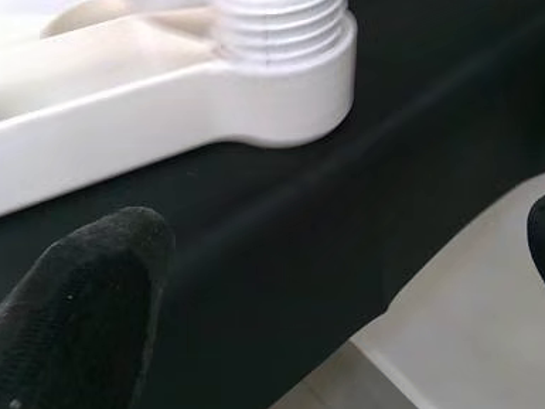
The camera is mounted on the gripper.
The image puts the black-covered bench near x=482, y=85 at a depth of 32.2 cm.
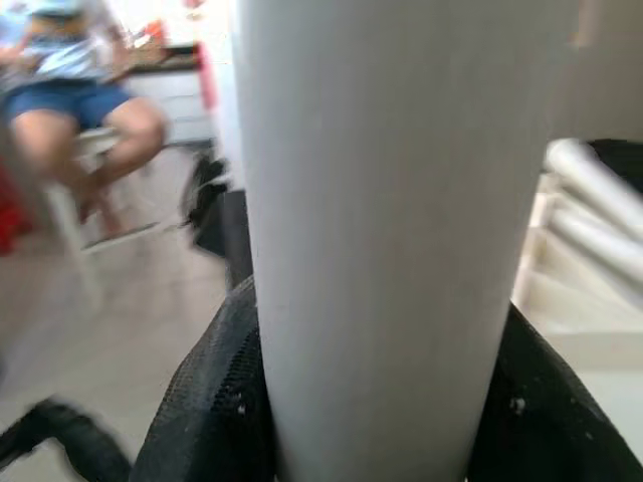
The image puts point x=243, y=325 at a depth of 6.5 cm.
